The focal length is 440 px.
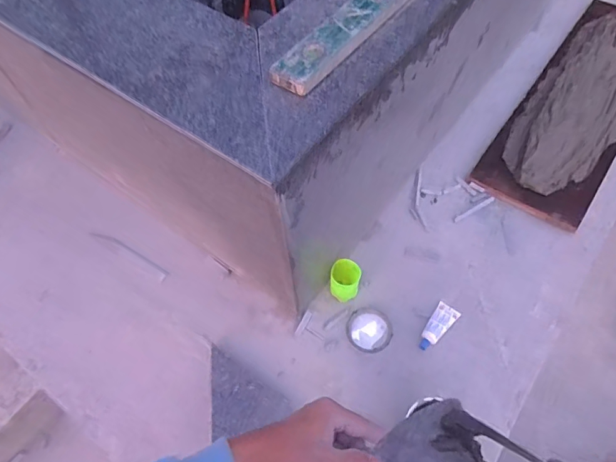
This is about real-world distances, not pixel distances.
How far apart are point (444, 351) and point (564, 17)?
1.274 metres

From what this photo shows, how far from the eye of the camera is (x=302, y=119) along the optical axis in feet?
1.854

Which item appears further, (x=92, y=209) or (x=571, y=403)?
(x=571, y=403)

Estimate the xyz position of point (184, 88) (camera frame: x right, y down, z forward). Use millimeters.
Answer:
(-172, -198, 606)

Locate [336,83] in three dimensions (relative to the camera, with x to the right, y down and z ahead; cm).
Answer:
(3.9, -20.4, 60.1)

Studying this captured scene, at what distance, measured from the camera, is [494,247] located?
37.64 inches

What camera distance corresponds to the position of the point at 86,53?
0.654 metres

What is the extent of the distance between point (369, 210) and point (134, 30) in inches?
20.95

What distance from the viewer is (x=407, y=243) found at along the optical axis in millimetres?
965

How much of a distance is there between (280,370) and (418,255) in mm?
383

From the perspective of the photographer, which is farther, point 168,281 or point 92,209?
point 92,209

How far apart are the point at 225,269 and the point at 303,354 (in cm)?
24.6

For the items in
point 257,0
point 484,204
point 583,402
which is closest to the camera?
point 484,204

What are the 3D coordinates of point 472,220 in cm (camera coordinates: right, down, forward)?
(37.7, -2.5, 99.7)

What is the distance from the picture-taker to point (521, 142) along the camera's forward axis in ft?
3.497

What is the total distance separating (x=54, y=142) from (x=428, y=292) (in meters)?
0.978

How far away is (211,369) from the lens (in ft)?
2.709

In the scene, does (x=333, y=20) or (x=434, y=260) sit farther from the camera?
(x=434, y=260)

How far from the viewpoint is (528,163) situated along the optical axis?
40.02 inches

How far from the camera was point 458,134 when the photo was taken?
3.660ft

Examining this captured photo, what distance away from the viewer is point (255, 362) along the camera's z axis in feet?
2.735

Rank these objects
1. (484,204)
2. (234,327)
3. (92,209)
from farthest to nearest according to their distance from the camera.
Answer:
1. (92,209)
2. (484,204)
3. (234,327)

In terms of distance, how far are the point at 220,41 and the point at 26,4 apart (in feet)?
1.175
